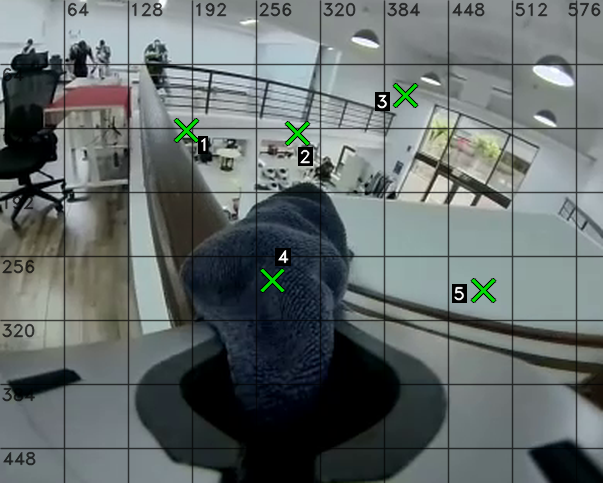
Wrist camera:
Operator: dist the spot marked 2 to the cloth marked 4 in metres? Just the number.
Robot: 5.8
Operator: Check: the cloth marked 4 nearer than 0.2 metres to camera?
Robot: Yes.
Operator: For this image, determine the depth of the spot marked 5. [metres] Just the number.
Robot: 1.2
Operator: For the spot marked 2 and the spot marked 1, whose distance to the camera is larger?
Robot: spot marked 2
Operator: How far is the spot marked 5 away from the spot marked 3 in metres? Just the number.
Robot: 7.3
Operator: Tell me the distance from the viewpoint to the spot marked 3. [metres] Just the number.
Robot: 6.2
